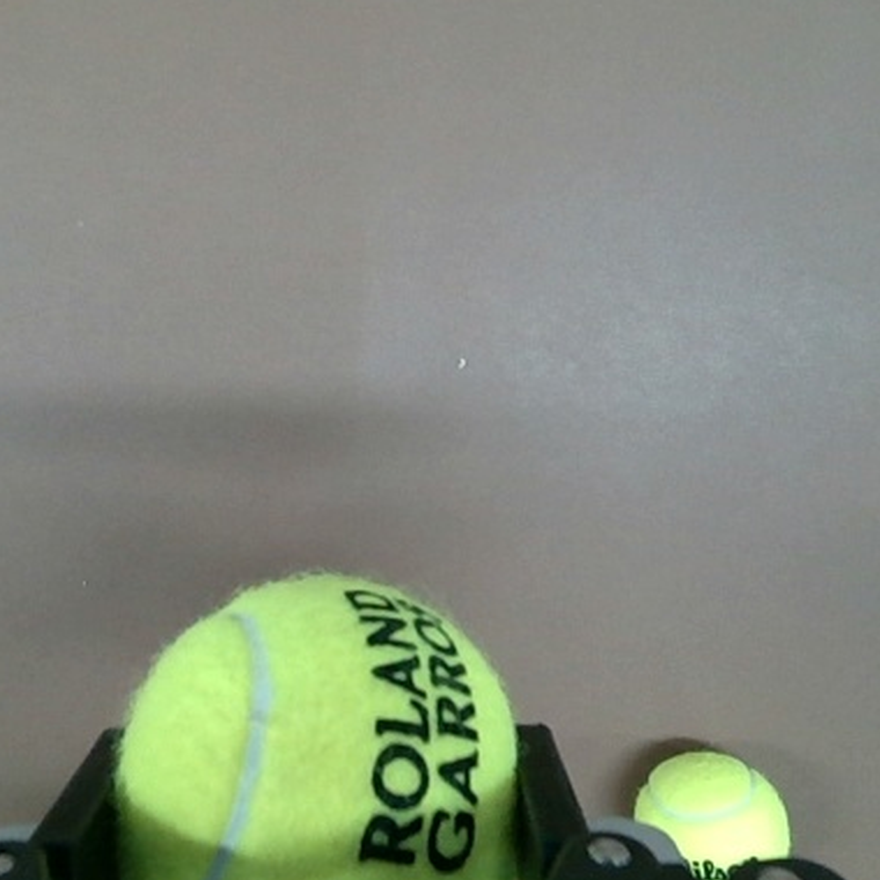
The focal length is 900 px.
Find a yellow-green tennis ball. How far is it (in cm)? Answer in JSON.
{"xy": [316, 779], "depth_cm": 11.6}
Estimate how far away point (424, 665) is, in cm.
13.1
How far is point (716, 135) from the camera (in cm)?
42.9
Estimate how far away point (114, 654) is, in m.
0.47
